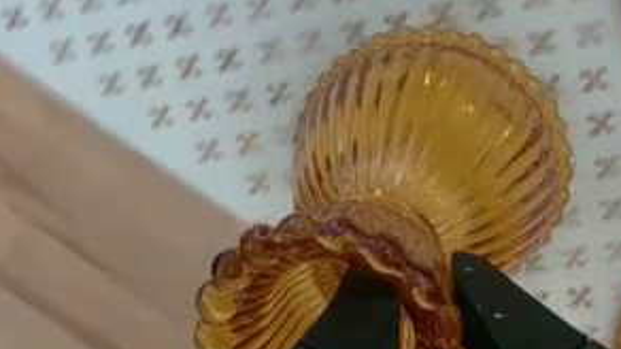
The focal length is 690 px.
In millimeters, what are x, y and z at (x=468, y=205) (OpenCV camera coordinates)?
(30, 6, 128)

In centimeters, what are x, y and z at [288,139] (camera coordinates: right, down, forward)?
(-0.6, -0.9, 18.7)

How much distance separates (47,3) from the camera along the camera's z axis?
0.633 ft

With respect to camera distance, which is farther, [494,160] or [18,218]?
[18,218]

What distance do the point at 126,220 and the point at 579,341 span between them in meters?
0.313

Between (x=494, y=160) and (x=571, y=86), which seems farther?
(x=571, y=86)

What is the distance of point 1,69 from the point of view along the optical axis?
35.9 centimetres

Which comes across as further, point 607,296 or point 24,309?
point 24,309

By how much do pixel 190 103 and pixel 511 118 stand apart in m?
0.091

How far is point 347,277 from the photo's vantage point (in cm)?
9.7

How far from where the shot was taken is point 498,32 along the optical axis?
16.9cm

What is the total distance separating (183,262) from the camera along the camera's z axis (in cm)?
36.1

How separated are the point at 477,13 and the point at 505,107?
4.1cm

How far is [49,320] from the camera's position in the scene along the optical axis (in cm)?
38.6

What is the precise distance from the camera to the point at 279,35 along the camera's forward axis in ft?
0.594

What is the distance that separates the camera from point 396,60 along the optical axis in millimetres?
144

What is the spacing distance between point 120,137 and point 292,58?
0.178 ft
